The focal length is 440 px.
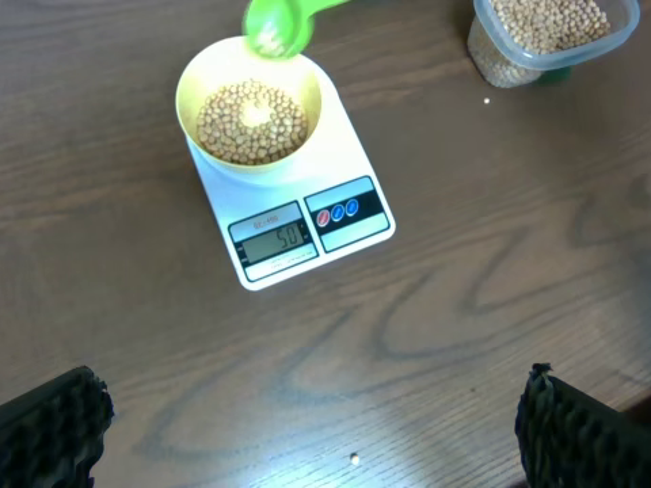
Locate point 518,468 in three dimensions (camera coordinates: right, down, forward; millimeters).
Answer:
(168, 196, 384)

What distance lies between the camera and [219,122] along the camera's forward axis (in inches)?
14.92

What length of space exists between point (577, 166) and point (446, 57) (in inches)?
7.18

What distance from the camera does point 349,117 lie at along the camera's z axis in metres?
0.452

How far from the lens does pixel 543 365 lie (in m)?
0.391

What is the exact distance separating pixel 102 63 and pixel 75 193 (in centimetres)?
14.0

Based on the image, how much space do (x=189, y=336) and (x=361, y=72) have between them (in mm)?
318

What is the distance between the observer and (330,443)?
0.371m

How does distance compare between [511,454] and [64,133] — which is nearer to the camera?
[511,454]

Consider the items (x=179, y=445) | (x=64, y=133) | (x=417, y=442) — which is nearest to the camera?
(x=179, y=445)

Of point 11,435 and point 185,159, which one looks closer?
point 11,435

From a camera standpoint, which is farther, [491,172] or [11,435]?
[491,172]

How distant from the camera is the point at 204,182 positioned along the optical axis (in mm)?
393

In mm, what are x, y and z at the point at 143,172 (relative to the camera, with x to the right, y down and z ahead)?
(-172, -67, 411)

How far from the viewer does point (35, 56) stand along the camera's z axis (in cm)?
42.9

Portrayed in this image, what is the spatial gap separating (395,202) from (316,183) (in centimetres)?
8.3

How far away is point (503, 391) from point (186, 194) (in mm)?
343

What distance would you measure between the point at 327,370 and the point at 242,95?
255mm

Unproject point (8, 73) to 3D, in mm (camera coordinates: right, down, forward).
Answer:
(-309, -166, 420)

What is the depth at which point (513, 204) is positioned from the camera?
1.474 feet

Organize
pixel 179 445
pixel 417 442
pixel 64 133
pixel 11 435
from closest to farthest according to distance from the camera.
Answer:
pixel 11 435
pixel 179 445
pixel 417 442
pixel 64 133

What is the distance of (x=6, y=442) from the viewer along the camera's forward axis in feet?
0.212

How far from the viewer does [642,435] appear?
0.066 metres
